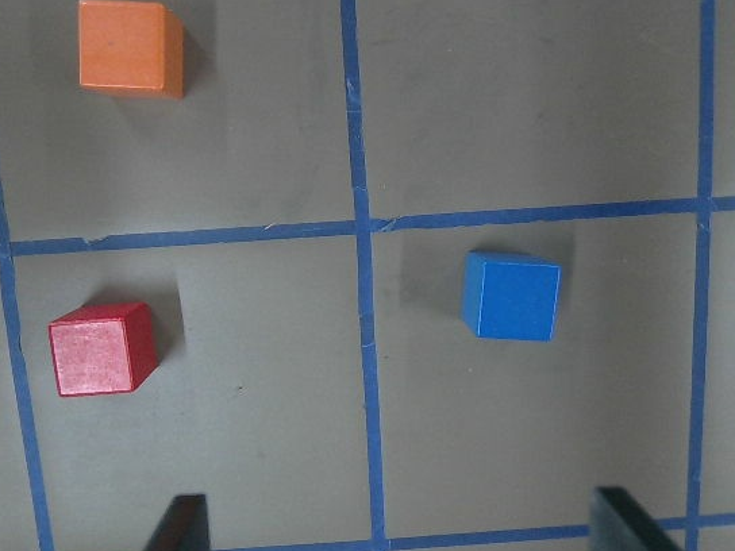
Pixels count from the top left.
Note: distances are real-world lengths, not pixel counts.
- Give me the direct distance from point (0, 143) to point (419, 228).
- About 0.286 m, straight-line.
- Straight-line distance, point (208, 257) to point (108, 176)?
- 0.085 m
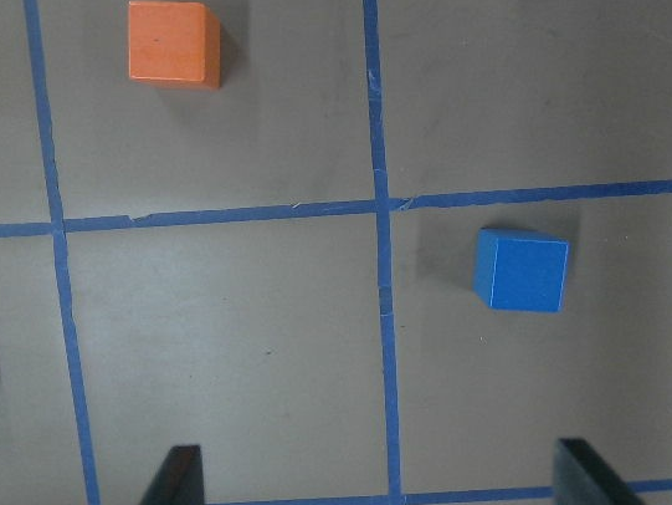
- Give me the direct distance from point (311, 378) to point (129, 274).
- About 0.161 m, straight-line.
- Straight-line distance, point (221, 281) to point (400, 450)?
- 0.195 m
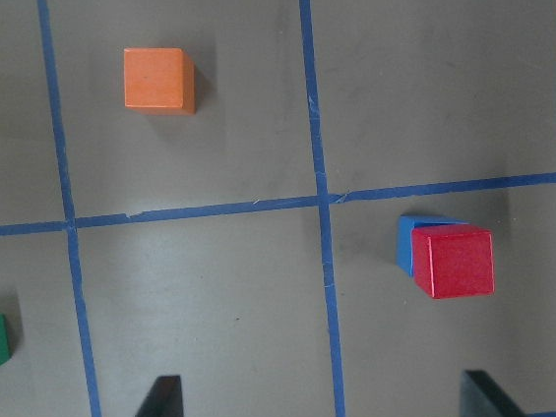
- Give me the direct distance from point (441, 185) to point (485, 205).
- About 0.047 m, straight-line.
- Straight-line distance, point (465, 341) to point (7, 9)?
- 0.541 m
